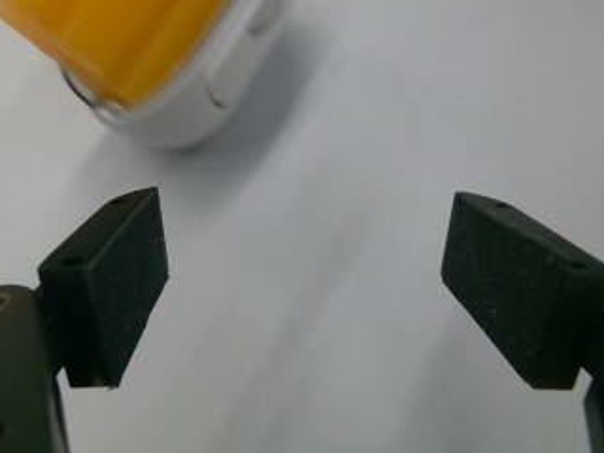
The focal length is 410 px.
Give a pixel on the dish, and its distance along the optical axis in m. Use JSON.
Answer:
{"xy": [189, 85], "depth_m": 0.176}

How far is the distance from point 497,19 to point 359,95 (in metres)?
0.09

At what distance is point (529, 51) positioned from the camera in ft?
0.73

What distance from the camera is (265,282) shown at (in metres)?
0.20

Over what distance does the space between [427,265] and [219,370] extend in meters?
0.11

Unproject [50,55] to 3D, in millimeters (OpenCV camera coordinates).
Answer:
(-106, -72, 165)

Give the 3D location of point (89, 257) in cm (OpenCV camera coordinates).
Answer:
(-3.8, 0.6, 7.2)

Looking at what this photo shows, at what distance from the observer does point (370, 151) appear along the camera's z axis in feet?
0.70

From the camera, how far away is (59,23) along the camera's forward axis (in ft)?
0.50

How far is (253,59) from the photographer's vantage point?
0.19 m

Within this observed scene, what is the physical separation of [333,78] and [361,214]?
8.2 cm

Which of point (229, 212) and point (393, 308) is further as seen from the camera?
point (229, 212)

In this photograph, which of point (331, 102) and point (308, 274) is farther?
point (331, 102)

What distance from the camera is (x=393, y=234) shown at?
198 mm

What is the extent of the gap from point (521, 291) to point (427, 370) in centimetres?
10.5

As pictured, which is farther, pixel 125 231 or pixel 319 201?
pixel 319 201

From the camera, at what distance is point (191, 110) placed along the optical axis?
174 millimetres

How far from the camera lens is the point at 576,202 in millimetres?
196
